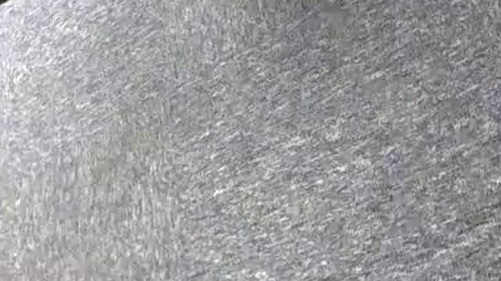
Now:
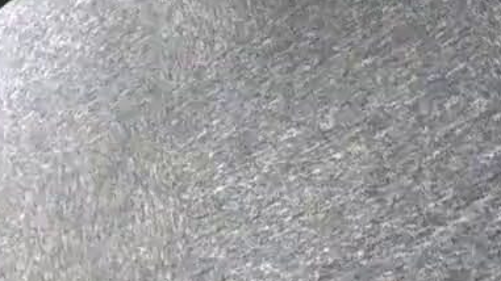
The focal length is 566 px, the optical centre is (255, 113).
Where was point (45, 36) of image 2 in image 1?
[51, 21]
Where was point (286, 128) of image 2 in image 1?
[290, 135]
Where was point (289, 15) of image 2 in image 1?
[301, 20]
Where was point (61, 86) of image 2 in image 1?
[64, 73]
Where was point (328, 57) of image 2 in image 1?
[338, 67]
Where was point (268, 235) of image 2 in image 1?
[266, 243]
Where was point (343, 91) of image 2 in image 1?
[351, 103]
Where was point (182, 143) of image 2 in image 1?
[183, 143]
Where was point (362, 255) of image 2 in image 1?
[360, 271]
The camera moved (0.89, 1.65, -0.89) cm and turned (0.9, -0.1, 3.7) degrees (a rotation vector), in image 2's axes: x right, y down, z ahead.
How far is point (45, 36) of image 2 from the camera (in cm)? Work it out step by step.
Match in image 1: (51, 21)
Lens distortion: small
With the camera's turn undone = (51, 21) rotated by (-0.9, 0.1, -3.7) degrees = (47, 43)
Parallax in y = 43 - 36 = 7 px, too small to triangulate
Depth ≈ 105.3 cm
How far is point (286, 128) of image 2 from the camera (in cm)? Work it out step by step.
Match in image 1: (290, 135)
Lens distortion: small
With the camera's turn undone = (290, 135) rotated by (-0.9, 0.1, -3.7) degrees = (293, 142)
Parallax in y = 142 - 128 = 14 px
Pixels from centre = 142 - 113 = 29 px
Depth = (focal length * move down - pixels from centre * move ahead) / parallax = (566 * 1.65 - 29 * (-0.89)) / 14 = (933.9 - (-25.81)) / 14 = 959.71 / 14 = 68.6 cm
